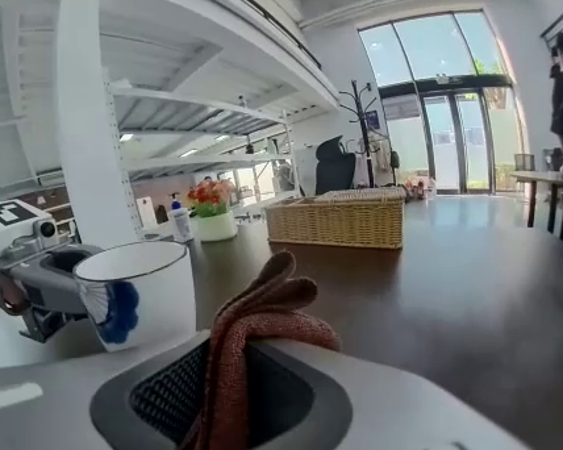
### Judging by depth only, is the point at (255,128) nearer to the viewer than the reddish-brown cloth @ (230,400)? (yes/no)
no

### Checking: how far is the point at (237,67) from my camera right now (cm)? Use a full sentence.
The point at (237,67) lies at roughly 256 cm from the camera.

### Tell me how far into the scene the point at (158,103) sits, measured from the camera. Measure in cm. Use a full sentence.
From where the picture was taken, the point at (158,103) is about 103 cm away.

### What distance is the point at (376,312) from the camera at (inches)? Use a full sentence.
The camera sees the point at (376,312) at a depth of 9 in.

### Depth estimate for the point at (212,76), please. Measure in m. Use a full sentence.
The distance between the lens and the point at (212,76) is 2.58 m.

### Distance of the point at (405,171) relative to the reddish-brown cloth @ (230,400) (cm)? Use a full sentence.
The reddish-brown cloth @ (230,400) and the point at (405,171) sit about 574 cm from each other.

